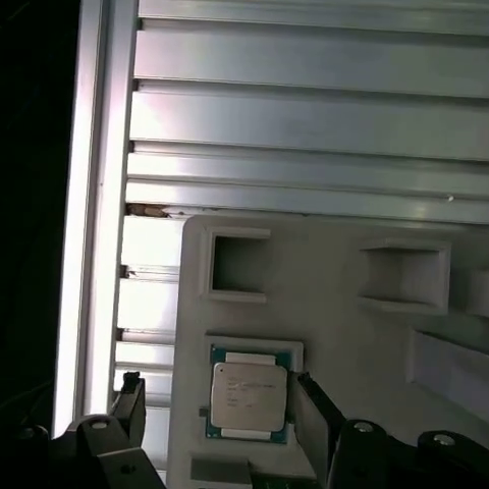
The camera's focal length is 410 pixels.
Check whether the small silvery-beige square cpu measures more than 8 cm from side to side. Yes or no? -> no
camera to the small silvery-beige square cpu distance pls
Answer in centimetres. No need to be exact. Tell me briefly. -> The small silvery-beige square cpu sits about 23 cm away.
